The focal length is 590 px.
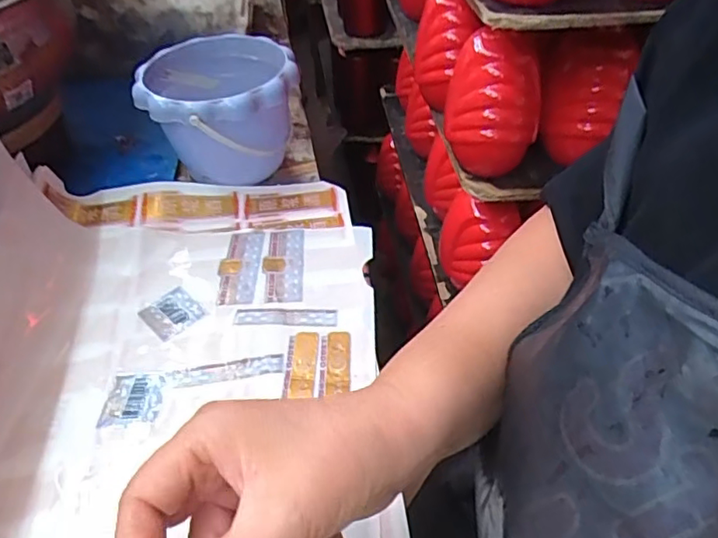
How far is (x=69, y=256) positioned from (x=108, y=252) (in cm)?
3.5

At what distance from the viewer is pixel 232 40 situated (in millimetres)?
649

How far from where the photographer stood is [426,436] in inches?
10.04

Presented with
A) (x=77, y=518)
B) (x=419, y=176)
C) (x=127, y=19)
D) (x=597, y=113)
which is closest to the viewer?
(x=77, y=518)

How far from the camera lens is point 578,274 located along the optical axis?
0.280 m

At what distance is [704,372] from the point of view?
0.609 feet

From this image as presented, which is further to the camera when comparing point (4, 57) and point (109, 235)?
point (109, 235)

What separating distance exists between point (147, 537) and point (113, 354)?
26.8 cm

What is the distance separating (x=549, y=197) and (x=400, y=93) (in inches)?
32.97

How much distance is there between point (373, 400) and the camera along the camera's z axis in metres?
0.258

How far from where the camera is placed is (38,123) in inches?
23.46

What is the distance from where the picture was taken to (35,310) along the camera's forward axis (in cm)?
46.9

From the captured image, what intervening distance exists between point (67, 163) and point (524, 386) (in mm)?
579

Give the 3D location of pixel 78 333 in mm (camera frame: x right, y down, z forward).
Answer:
(-230, 52, 481)

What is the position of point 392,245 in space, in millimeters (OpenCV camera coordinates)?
(72, -50, 1251)

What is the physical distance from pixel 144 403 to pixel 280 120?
0.305 meters

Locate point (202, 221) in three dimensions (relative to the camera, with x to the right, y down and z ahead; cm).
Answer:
(-15.7, -4.7, 59.0)

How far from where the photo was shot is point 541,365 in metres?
0.247

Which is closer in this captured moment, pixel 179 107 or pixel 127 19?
pixel 179 107

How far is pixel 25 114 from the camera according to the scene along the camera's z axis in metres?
0.562

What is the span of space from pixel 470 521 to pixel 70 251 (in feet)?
1.328

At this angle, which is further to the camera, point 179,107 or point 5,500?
point 179,107

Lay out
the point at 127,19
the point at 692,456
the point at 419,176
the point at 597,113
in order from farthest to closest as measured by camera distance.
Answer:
the point at 419,176 → the point at 127,19 → the point at 597,113 → the point at 692,456
